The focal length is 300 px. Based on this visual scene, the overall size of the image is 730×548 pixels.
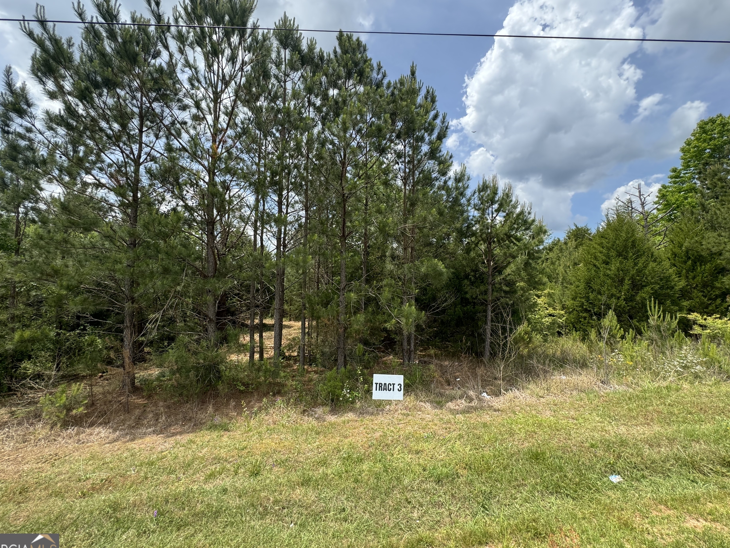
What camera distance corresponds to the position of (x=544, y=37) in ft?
13.0

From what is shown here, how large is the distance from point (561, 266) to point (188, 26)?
61.1 ft

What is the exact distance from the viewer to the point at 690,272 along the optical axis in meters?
10.7

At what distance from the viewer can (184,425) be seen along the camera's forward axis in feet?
17.6

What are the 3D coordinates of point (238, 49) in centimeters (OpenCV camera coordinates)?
(-272, -485, 630)

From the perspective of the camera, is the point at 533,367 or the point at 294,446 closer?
the point at 294,446

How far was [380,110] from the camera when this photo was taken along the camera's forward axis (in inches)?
239

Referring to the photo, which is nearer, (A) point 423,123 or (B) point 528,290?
(A) point 423,123

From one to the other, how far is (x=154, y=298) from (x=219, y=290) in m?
1.60

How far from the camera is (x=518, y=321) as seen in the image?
934 centimetres

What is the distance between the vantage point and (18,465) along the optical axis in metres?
4.11

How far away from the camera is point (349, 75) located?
7075 millimetres

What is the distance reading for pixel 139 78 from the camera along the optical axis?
5.74 metres

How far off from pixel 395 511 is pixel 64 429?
19.5 ft

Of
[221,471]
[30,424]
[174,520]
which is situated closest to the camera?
[174,520]

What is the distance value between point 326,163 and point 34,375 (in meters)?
8.06

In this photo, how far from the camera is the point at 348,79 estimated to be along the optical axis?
23.3 ft

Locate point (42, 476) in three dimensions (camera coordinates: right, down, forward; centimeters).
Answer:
(-395, 247, 375)

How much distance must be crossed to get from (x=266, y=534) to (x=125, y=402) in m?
5.19

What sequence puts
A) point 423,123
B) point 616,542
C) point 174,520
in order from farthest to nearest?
point 423,123 > point 174,520 > point 616,542

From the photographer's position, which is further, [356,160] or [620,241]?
[620,241]

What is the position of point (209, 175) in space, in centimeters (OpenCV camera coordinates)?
(-314, -200, 599)

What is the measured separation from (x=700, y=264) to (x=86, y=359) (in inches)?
718
